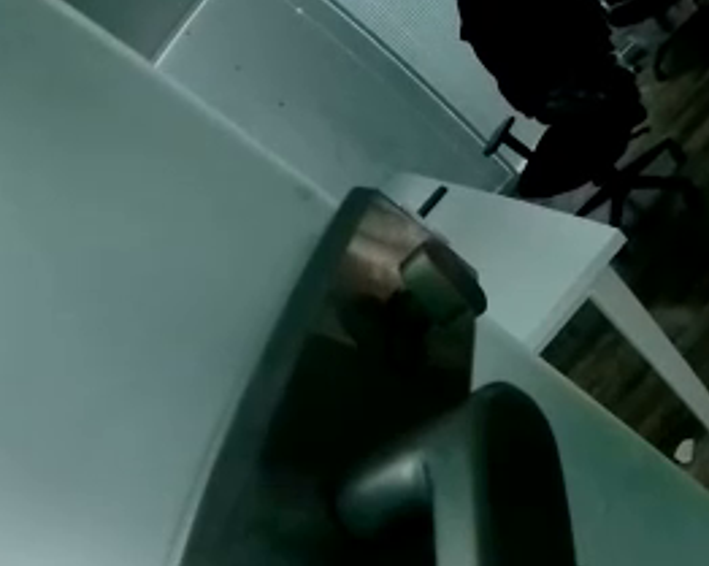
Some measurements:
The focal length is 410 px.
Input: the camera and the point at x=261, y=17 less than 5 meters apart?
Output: yes
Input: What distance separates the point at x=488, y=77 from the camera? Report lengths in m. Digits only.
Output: 2.478
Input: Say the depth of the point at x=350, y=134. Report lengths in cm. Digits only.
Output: 257.3
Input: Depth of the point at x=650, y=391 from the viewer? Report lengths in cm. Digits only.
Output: 94.4
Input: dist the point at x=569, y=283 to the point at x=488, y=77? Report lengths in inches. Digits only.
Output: 96.9
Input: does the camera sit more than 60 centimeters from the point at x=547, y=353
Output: yes
